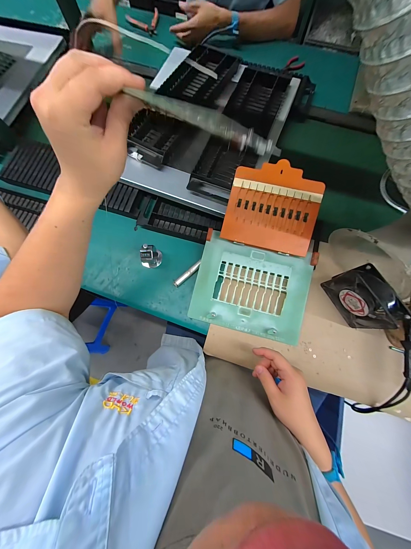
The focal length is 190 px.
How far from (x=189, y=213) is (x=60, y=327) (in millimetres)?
386

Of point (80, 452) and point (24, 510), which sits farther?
point (80, 452)

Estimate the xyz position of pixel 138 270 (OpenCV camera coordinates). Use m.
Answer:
(-0.173, -0.009, 0.491)

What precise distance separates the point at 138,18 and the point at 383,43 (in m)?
1.100

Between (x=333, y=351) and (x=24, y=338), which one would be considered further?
(x=333, y=351)

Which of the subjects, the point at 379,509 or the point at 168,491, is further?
the point at 379,509

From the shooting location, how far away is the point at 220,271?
0.462m

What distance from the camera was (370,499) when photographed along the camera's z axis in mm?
868

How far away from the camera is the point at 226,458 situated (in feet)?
0.677

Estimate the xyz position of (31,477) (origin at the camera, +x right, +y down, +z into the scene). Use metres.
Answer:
(-0.129, 0.151, 0.142)

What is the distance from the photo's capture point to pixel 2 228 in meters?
0.419

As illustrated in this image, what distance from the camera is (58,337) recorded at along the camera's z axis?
10.41 inches

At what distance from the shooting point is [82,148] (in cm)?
20.2

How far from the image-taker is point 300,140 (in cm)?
66.8

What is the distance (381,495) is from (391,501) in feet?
0.113

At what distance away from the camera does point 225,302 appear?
0.453 meters

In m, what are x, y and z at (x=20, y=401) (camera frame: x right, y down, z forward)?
(-0.175, 0.120, 0.181)

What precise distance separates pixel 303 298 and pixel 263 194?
0.836ft

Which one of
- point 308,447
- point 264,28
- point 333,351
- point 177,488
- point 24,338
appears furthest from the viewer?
point 264,28

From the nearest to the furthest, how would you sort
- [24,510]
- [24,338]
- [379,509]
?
[24,510] < [24,338] < [379,509]

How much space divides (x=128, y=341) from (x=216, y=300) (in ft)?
2.999

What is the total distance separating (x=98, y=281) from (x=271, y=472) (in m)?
0.483

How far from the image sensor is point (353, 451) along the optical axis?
0.950m
